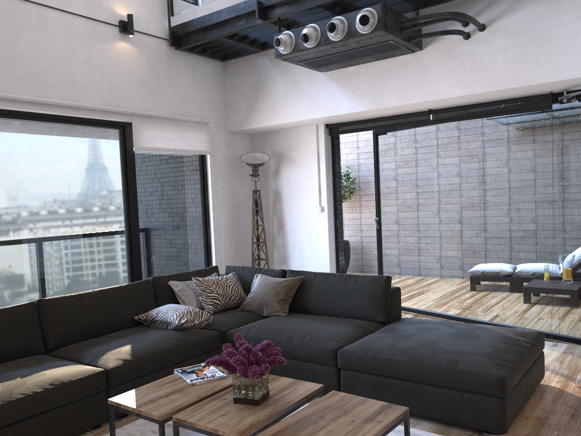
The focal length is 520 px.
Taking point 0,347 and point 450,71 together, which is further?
point 450,71

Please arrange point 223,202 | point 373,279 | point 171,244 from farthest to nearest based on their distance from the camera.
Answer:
point 223,202 → point 171,244 → point 373,279

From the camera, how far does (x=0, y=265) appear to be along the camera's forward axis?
3829mm

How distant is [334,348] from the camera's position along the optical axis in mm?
3286

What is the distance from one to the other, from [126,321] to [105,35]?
244 centimetres

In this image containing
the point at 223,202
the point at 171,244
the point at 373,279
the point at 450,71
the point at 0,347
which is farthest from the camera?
the point at 223,202

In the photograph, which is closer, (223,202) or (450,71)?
(450,71)

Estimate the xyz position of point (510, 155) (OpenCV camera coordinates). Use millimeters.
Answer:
(1979, -566, 4723)

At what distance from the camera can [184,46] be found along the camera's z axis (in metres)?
5.03

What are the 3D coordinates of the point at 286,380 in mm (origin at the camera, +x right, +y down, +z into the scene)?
(-23, 846, 2694)

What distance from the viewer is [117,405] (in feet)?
8.20

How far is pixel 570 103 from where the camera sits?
428 centimetres

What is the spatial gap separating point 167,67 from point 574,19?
344 centimetres

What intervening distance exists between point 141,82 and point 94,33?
562mm

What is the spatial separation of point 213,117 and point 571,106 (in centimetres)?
335

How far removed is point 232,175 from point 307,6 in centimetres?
212

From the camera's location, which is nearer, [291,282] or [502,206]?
[291,282]

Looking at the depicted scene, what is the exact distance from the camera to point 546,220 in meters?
4.49

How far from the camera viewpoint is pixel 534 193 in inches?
180

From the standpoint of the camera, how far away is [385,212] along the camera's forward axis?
19.6ft

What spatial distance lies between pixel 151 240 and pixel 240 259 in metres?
1.19

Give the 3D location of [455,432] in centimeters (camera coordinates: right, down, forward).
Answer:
(89, 116, 280)

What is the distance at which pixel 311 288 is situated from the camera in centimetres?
421
